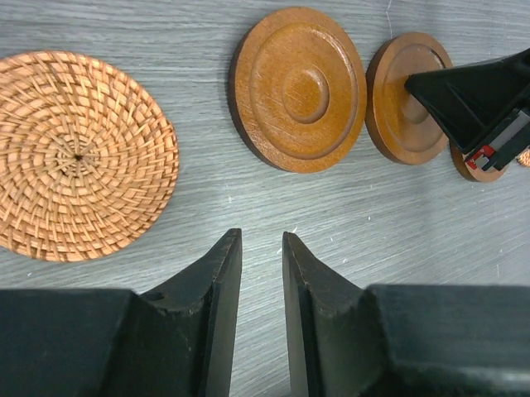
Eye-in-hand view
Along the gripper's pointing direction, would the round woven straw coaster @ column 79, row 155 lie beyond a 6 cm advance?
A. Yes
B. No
B
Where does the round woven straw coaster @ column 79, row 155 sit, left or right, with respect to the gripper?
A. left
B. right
A
